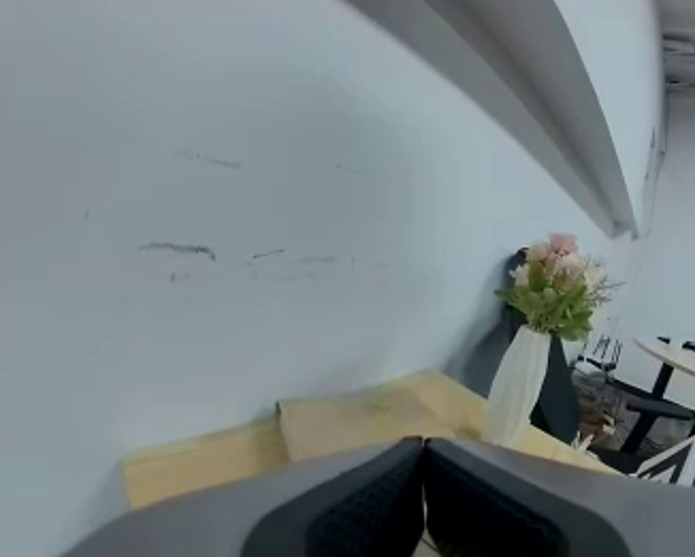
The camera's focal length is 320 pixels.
Give the depth of point [687, 378] relative to the camera. I need it in cm.
=> about 186.3 cm
Give the depth of point [186, 274] relative to the camera. I need it in cm.
=> about 36.5 cm
Give the depth of point [346, 135] relative to the camera. I need it in cm.
=> about 43.1 cm
Give the depth of point [472, 257] relative to the camera. I need it in cm.
=> about 70.9 cm
